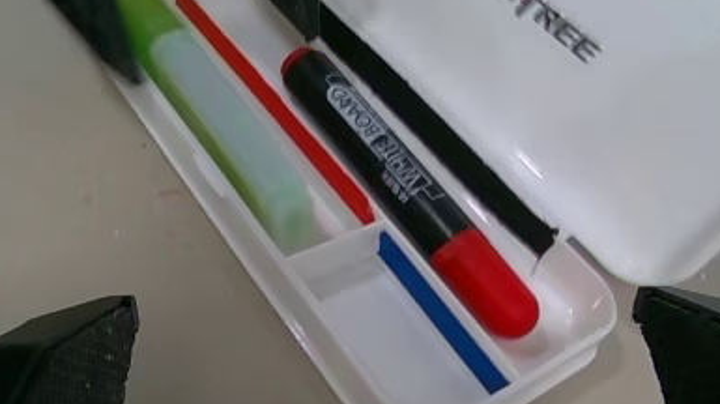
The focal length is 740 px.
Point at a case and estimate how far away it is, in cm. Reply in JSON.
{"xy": [633, 64], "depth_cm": 24.6}
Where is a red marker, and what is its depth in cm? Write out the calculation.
Pixel: (455, 245)
Edges: (387, 212), (430, 176)
Apparent span = sqrt((430 - 387)^2 + (212 - 176)^2) = 56 px
Real span: about 1.9 cm
Depth = focal length * real span / apparent span = 740 * 1.9 / 56 = 25.1 cm
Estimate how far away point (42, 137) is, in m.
0.246
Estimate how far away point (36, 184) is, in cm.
23.4
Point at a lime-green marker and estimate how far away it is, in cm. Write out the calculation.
Pixel: (180, 68)
Edges: (191, 129), (237, 94)
Apparent span = sqrt((237 - 191)^2 + (129 - 94)^2) = 58 px
Real span: about 2.0 cm
Depth = focal length * real span / apparent span = 740 * 2.0 / 58 = 25.5 cm
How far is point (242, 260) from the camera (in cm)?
23.0
